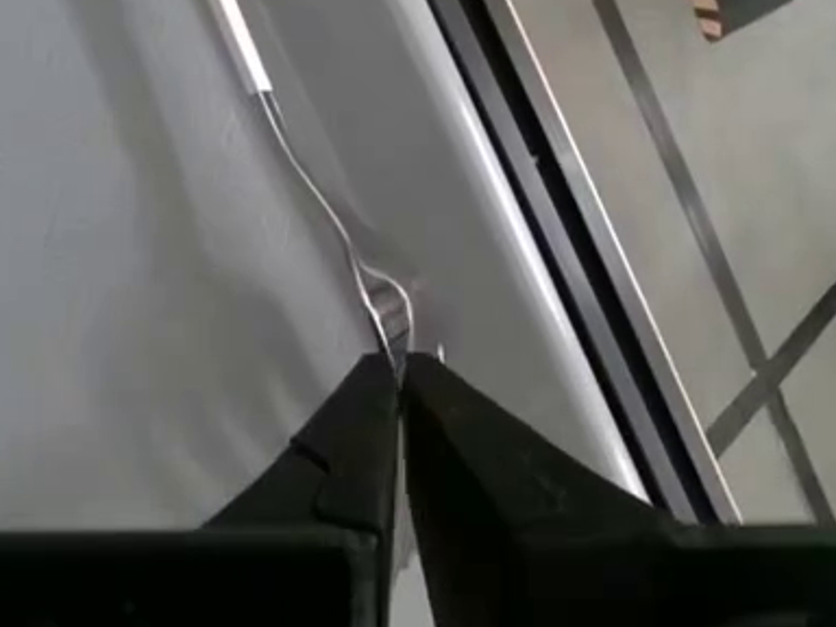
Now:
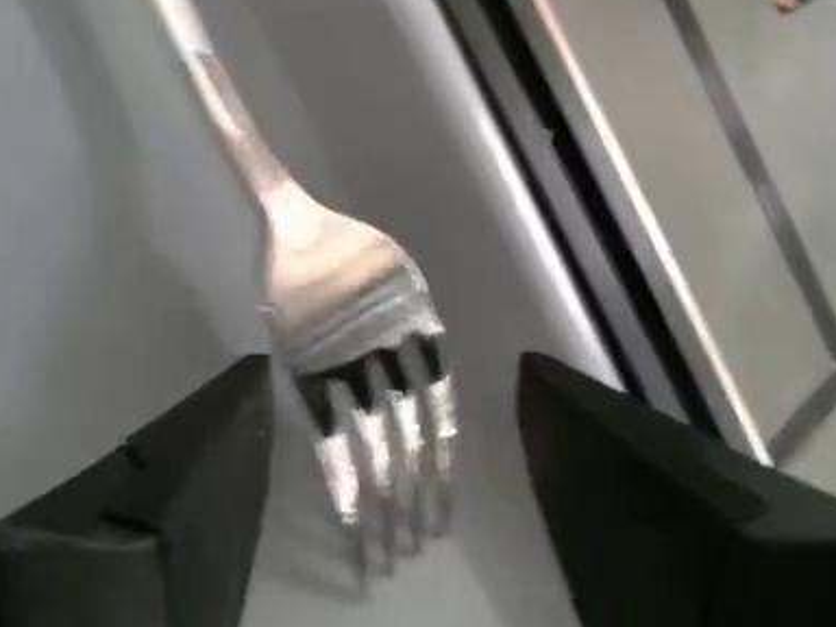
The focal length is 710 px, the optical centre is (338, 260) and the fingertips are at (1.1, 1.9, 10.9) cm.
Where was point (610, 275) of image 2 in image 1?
[588, 288]
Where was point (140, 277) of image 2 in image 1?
[200, 289]
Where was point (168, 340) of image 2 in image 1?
[226, 346]
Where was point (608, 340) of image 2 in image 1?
[587, 346]
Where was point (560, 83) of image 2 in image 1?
[545, 115]
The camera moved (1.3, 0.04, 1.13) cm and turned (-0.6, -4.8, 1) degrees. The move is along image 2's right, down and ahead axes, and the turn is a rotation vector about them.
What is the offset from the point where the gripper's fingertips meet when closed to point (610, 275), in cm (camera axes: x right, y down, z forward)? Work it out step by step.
Match in image 1: (588, 288)
Lens distortion: small
Corrected for the turn = (588, 288) rotated by (0.6, 4.8, -1) degrees = (657, 276)
Disparity in x = 657 - 610 = 47 px
Pixels from centre = 657 - 338 = 319 px
Depth = (focal length · move right - pixels from centre · move ahead) / disparity = (710 · 1.3 - 319 · 1.13) / 47 = (923 - 360.47) / 47 = 562.53 / 47 = 12.0 cm
Right of the camera = (x - centre x) · depth / focal length = (610 - 338) · 12.0 / 710 = 4.6 cm
Down from the camera = (y - centre y) · depth / focal length = (275 - 260) · 12.0 / 710 = 0.3 cm
Offset = (right, down, depth) - fingertips = (4.6, 0.3, 12.0) - (1.1, 1.9, 10.9) = (3.5, -1.6, 1.1) cm
Is that point where the fingertips would close? no
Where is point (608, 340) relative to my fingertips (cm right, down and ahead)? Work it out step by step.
Match in image 1: (587, 346)
Lens distortion: small
Corrected for the turn = (587, 346) rotated by (0.6, 4.8, -1) degrees = (657, 336)
Disparity in x = 657 - 608 = 49 px
Pixels from centre = 657 - 338 = 319 px
Depth = (focal length · move right - pixels from centre · move ahead) / disparity = (710 · 1.3 - 319 · 1.13) / 49 = (923 - 360.47) / 49 = 562.53 / 49 = 11.5 cm
Right of the camera = (x - centre x) · depth / focal length = (608 - 338) · 11.5 / 710 = 4.4 cm
Down from the camera = (y - centre y) · depth / focal length = (340 - 260) · 11.5 / 710 = 1.3 cm
Offset = (right, down, depth) - fingertips = (4.4, 1.3, 11.5) - (1.1, 1.9, 10.9) = (3.3, -0.6, 0.6) cm
Is that point where the fingertips would close? maybe
